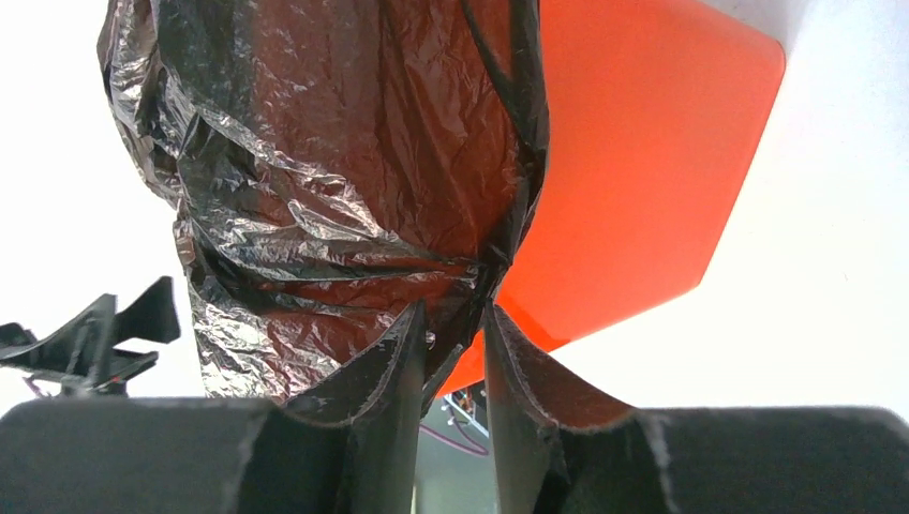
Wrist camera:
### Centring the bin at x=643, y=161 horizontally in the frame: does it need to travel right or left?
left

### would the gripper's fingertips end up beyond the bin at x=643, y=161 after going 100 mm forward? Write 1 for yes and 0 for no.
0

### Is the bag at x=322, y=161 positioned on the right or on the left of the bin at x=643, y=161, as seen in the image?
left

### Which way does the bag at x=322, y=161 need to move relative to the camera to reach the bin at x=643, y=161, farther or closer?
farther

